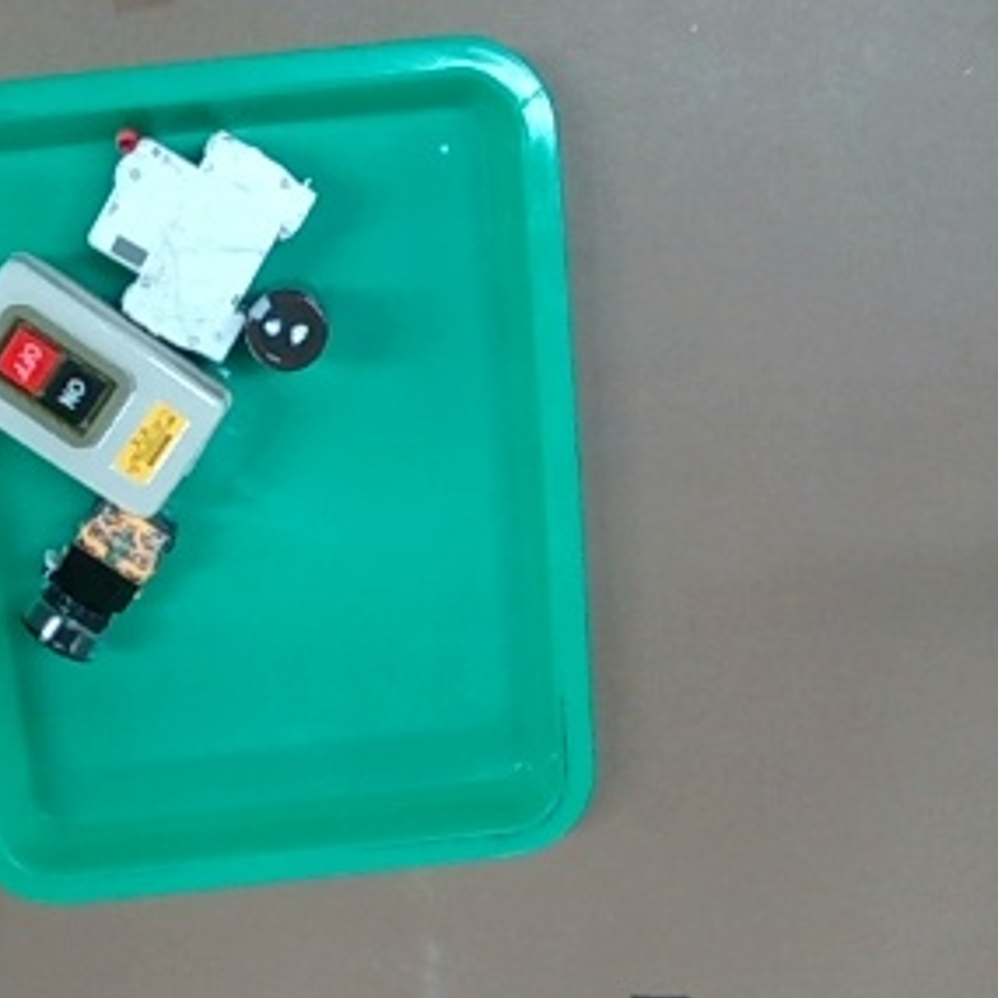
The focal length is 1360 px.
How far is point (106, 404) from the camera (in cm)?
50.1
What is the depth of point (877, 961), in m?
0.627
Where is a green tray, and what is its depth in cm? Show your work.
Pixel: (344, 691)
Edge pixels: (196, 66), (279, 877)
Span in the image = √((279 - 196)² + (877 - 66)²) = 815 px
Physical span ≈ 33.3 cm
Depth = focal length × physical span / span in the image = 1360 × 33.3 / 815 = 55.6 cm
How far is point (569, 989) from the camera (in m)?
0.624
